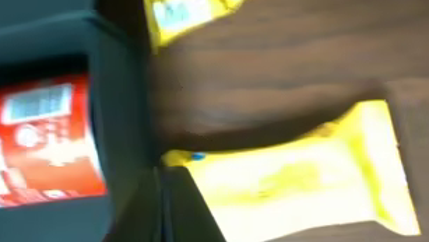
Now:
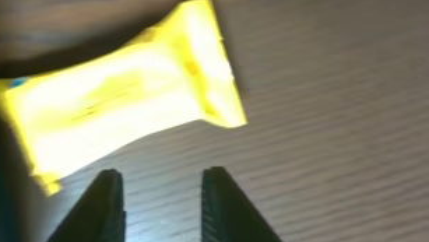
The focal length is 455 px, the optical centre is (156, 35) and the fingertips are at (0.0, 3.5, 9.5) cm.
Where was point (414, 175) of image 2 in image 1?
out of view
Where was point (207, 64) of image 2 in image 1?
[382, 167]
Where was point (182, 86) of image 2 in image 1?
[356, 185]
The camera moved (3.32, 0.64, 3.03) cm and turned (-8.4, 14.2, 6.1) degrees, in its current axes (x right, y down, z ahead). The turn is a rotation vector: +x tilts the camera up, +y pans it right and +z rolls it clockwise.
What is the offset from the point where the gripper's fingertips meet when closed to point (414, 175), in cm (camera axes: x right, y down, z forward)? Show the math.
Match in image 1: out of view, so can't triangulate
Depth ≈ 23.7 cm
Right of the camera ≈ 13.6 cm
Down from the camera ≈ 7.4 cm
Offset = (right, down, depth) − fingertips = (13.6, 7.4, 23.7) − (0.0, 3.5, 9.5) = (13.6, 3.9, 14.2) cm
Is that point where the fingertips would close? no
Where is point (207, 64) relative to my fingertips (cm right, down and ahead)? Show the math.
Match in image 1: (382, 167)
Lens distortion: small
With the camera's turn undone = (382, 167) rotated by (8.4, -14.2, -6.1) degrees = (258, 73)
Parallax in x = 258 − 207 = 51 px
Pixels from centre = 258 − 156 = 102 px
Depth = (focal length × move right − pixels from centre × move ahead) ÷ parallax = (455 × 3.32 − 102 × 3.03) ÷ 51 = (1510.6 − 309.06) ÷ 51 = 1201.54 ÷ 51 = 23.6 cm
Right of the camera = (x − centre x) × depth ÷ focal length = (207 − 156) × 23.6 ÷ 455 = 2.6 cm
Down from the camera = (y − centre y) × depth ÷ focal length = (64 − 35) × 23.6 ÷ 455 = 1.5 cm
Offset = (right, down, depth) − fingertips = (2.6, 1.5, 23.6) − (0.0, 3.5, 9.5) = (2.6, -2.0, 14.1) cm
Is that point where the fingertips would close? no
